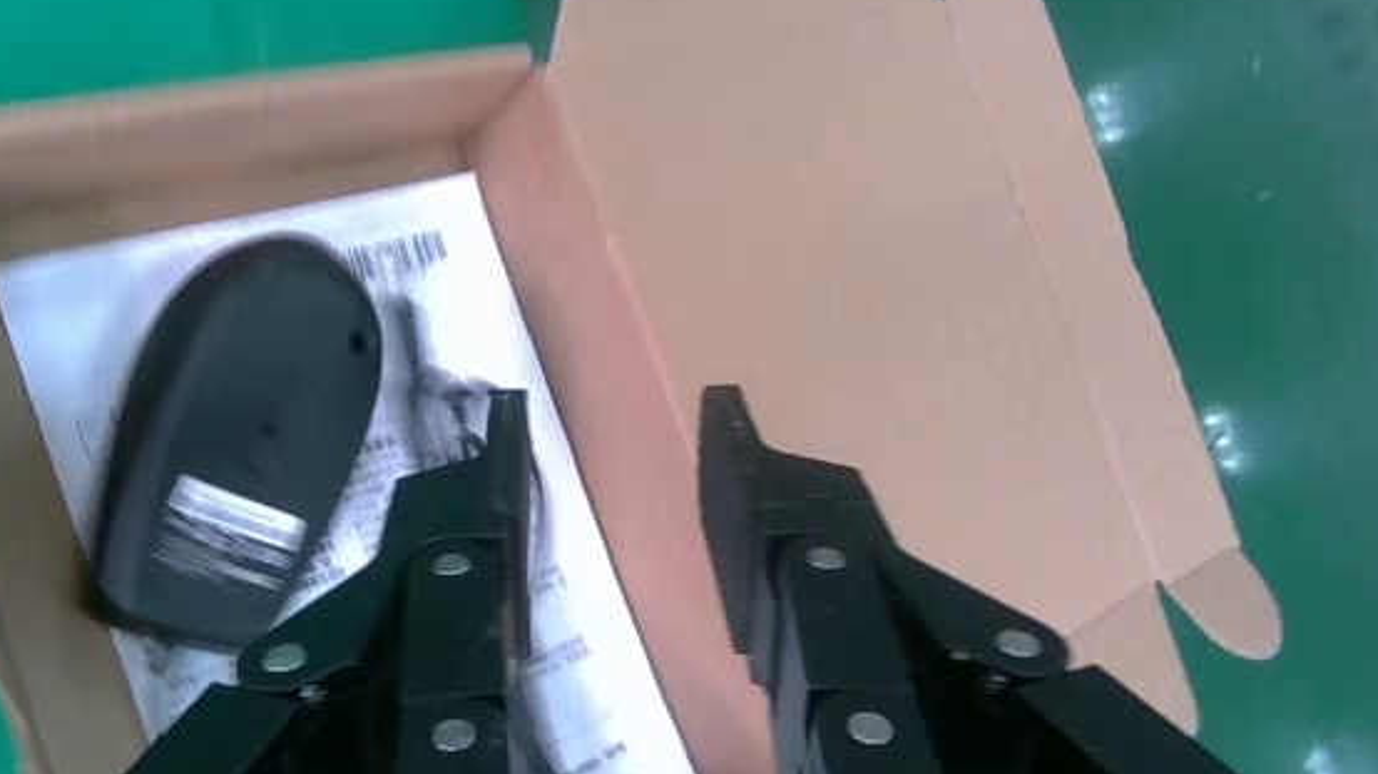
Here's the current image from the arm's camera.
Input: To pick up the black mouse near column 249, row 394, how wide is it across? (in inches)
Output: roughly 2.2 inches
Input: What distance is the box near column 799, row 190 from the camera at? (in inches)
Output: roughly 13.8 inches
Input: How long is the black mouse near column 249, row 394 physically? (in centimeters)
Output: roughly 10.3 centimeters
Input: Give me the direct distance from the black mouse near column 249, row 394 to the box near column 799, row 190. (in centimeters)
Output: roughly 18.8 centimeters
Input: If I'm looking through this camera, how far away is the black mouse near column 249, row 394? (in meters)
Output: roughly 0.264 meters
